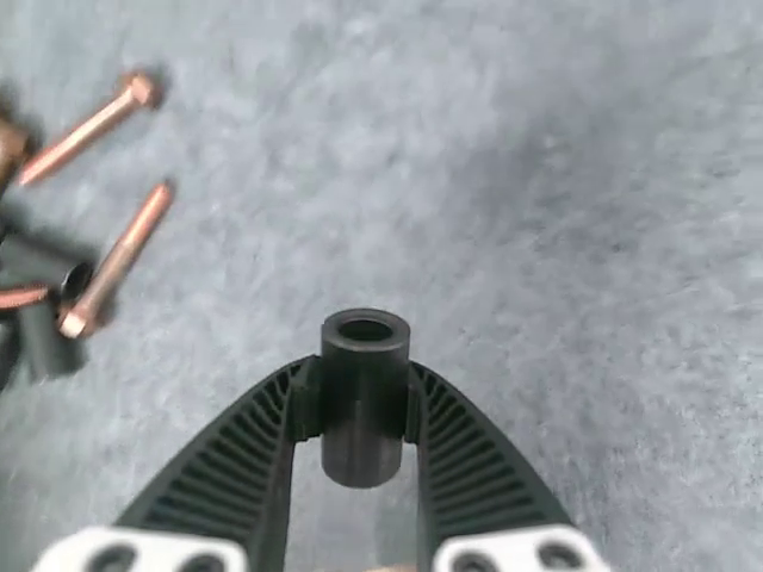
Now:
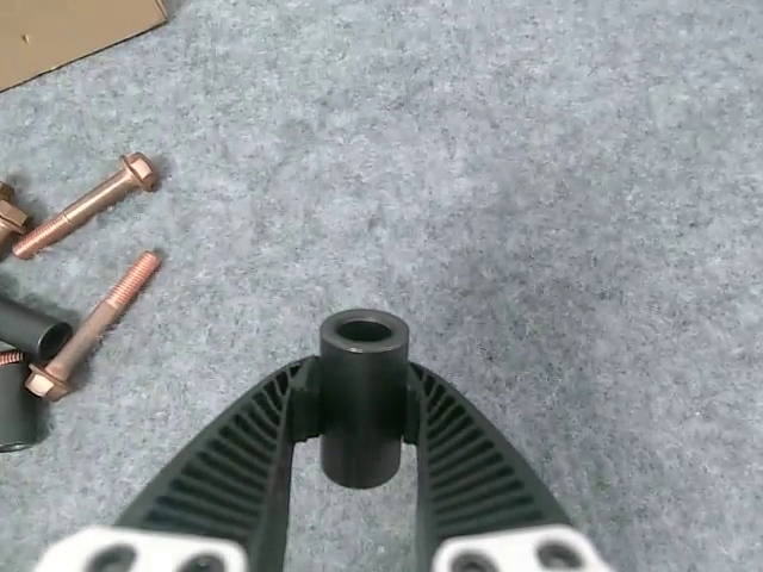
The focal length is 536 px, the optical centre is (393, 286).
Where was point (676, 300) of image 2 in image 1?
[684, 255]
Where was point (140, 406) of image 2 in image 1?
[166, 341]
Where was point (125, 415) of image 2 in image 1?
[154, 348]
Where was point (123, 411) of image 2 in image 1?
[151, 345]
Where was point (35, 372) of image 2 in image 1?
[64, 315]
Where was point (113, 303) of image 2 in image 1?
[130, 244]
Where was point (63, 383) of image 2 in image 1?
[92, 321]
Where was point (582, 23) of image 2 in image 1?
out of view
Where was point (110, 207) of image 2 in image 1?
[113, 129]
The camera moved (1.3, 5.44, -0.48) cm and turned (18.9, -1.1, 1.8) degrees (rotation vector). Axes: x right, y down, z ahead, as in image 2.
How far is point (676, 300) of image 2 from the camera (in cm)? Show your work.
Same point in image 1: (684, 255)
Lens distortion: small
Corrected for the turn = (684, 255) rotated by (-18.9, 1.1, -1.8) degrees = (709, 426)
Shift in y = 426 − 300 = 126 px
Pixels from centre = 426 − 286 = 140 px
Depth = (focal length × move down − pixels from centre × move ahead) / shift = (536 × 5.44 − 140 × (-0.48)) / 126 = (2915.84 − (-67.2)) / 126 = 2983.04 / 126 = 23.7 cm
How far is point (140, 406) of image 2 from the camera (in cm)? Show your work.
Same point in image 1: (166, 341)
Lens distortion: small
Corrected for the turn = (166, 341) rotated by (-18.9, 1.1, -1.8) degrees = (162, 540)
Shift in y = 540 − 406 = 134 px
Pixels from centre = 540 − 286 = 254 px
Depth = (focal length × move down − pixels from centre × move ahead) / shift = (536 × 5.44 − 254 × (-0.48)) / 134 = (2915.84 − (-121.92)) / 134 = 3037.76 / 134 = 22.7 cm
